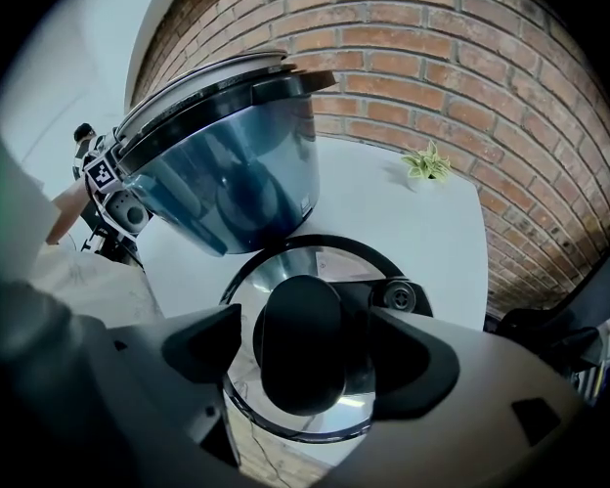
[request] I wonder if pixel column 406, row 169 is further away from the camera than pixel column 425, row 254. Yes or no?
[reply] yes
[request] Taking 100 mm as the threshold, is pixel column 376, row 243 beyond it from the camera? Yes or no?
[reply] yes
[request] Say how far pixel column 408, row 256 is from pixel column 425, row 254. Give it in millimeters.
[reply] approx. 29 mm
